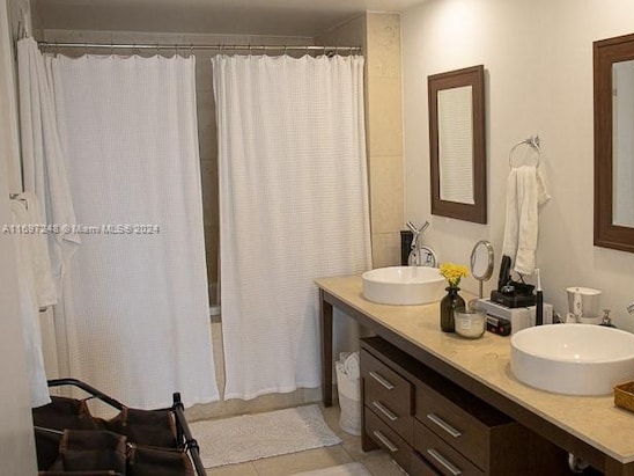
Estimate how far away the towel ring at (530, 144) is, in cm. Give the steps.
Edges: (509, 152), (541, 152)
True size ≈ 13.4 cm
Apparent size = 541 - 509 = 32 px
Focal length ≈ 680 px
Distance = focal length × true size / apparent size = 680 × 13.4 / 32 = 284.8 cm
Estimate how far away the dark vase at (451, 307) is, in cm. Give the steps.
Edges: (452, 286), (452, 333)
True size ≈ 18.3 cm
Apparent size = 333 - 286 = 47 px
Distance = focal length × true size / apparent size = 680 × 18.3 / 47 = 264.8 cm
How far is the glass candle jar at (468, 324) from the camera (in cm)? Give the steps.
Edges: (454, 324), (486, 324)
True size ≈ 11.9 cm
Apparent size = 486 - 454 = 32 px
Distance = focal length × true size / apparent size = 680 × 11.9 / 32 = 252.9 cm
